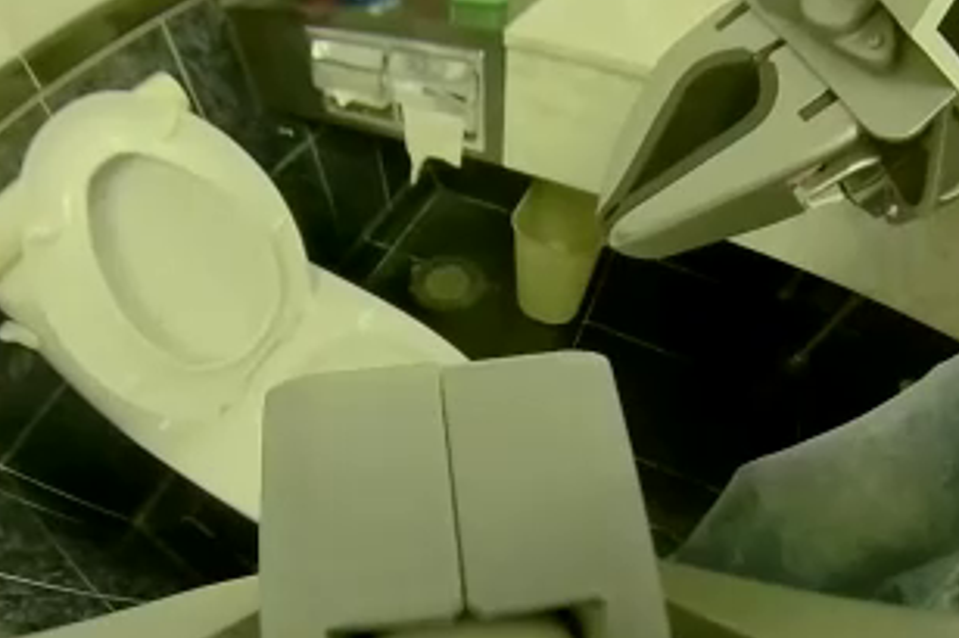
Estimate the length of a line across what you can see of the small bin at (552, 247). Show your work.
Physical size ≈ 18.3 cm
Edge pixels: (514, 241), (594, 268)
Size in pixels = sqrt((594 - 514)^2 + (268 - 241)^2) = 84 px
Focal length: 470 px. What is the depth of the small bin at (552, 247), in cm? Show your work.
Depth = focal length * physical size / size in pixels = 470 * 18.3 / 84 = 102.4 cm
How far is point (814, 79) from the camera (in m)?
0.127
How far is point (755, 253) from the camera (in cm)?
119.5
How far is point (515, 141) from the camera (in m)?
0.666
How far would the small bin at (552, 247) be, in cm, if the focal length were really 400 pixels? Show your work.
Depth = focal length * physical size / size in pixels = 400 * 18.3 / 84 = 87.1 cm
